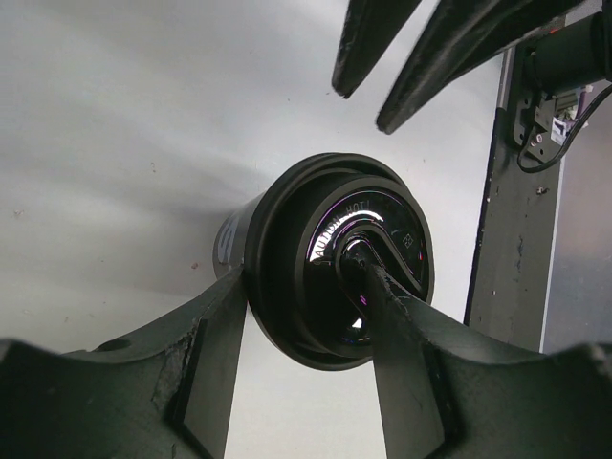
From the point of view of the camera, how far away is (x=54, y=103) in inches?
7.22

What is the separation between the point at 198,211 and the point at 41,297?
0.287 feet

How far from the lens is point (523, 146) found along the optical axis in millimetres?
380

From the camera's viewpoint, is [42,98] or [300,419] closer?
[42,98]

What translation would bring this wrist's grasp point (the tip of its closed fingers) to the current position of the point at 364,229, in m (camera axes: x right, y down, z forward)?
(0.023, -0.019, -0.008)

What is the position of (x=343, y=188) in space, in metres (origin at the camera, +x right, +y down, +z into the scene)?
(0.012, -0.016, 0.136)

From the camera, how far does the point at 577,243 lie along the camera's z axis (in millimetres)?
448

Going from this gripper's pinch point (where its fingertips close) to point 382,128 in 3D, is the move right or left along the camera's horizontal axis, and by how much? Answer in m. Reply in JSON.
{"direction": "right", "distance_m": 0.028}

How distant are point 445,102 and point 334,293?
0.27m

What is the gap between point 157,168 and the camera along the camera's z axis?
207mm

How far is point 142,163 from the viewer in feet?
0.67

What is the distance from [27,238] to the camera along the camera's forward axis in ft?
0.58

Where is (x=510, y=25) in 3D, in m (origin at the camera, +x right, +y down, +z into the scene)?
(0.068, -0.070, 0.126)

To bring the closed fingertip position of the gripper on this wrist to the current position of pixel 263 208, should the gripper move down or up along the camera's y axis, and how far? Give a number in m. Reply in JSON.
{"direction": "up", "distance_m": 0.026}

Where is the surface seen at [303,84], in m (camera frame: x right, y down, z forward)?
(-0.004, -0.103, 0.259)

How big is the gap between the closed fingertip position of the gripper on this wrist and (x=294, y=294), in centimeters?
2.1

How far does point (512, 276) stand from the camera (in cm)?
37.5

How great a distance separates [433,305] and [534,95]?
10.26 inches

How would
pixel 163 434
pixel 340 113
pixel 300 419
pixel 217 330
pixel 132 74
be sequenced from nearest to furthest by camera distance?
1. pixel 163 434
2. pixel 217 330
3. pixel 132 74
4. pixel 300 419
5. pixel 340 113

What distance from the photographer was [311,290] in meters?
0.13

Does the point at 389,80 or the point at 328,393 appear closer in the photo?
the point at 328,393

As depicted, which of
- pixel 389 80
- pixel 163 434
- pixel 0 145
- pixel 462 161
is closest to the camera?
pixel 163 434

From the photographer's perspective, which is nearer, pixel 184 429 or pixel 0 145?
pixel 184 429

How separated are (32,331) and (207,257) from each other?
0.09 meters

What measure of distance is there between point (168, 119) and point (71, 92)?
48 millimetres

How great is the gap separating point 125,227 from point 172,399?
0.15 meters

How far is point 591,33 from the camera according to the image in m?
0.35
